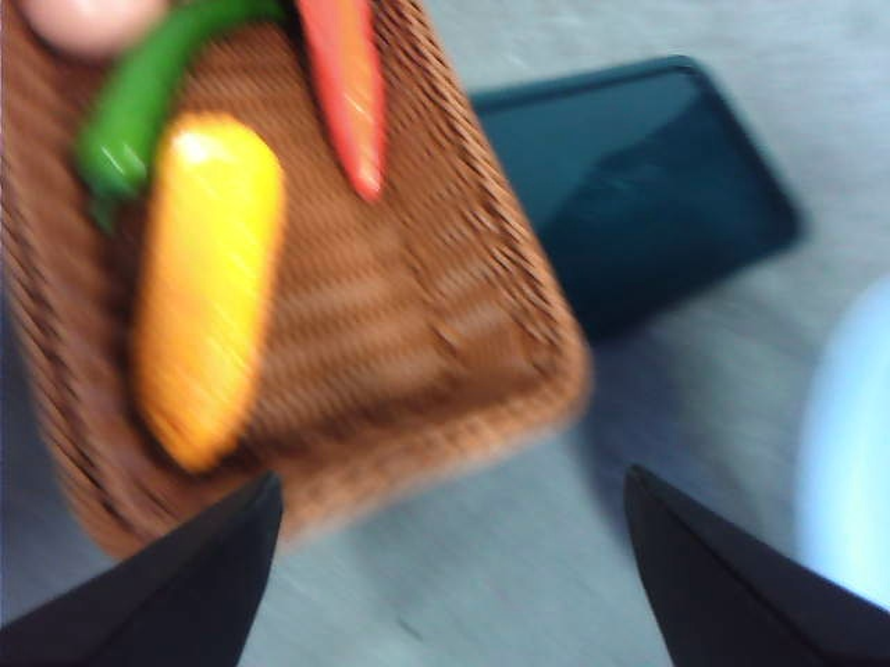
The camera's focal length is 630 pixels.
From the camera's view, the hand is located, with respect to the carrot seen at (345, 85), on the right.
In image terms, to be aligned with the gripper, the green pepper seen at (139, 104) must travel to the right.
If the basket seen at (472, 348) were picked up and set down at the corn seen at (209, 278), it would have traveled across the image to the left.
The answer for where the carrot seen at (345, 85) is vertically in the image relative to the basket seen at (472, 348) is up.
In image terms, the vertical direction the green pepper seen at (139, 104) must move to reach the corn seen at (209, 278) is down.
